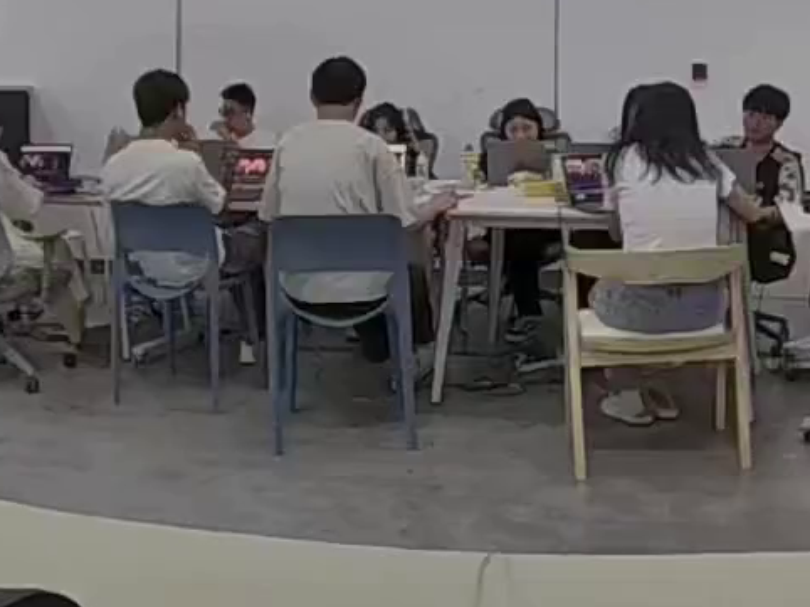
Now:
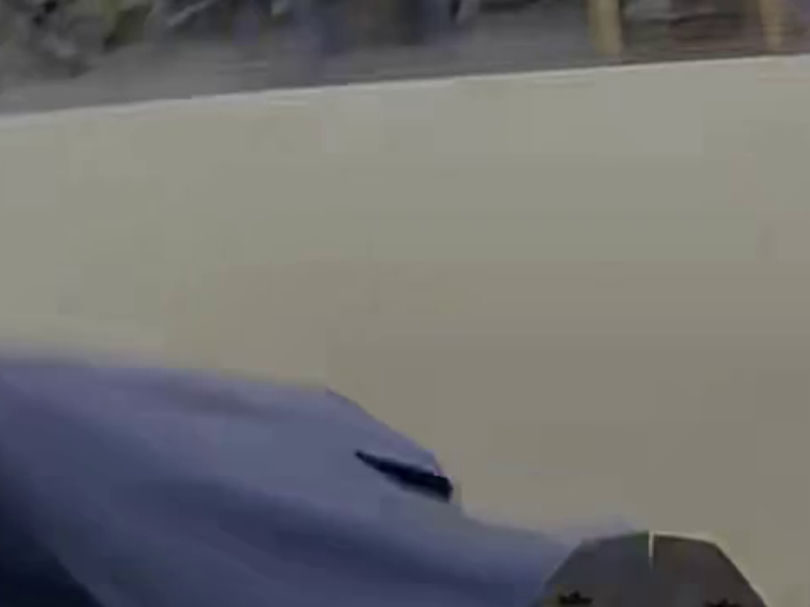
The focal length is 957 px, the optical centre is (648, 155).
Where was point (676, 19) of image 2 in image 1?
[644, 421]
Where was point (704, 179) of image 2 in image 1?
out of view
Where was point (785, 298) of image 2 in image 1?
out of view
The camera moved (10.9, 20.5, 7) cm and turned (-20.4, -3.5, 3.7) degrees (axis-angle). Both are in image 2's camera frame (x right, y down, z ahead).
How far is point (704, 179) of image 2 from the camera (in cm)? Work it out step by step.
In image 1: out of view, so can't triangulate
Estimated depth ≈ 95.3 cm
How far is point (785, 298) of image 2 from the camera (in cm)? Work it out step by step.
In image 1: out of view, so can't triangulate
Estimated depth ≈ 73.5 cm
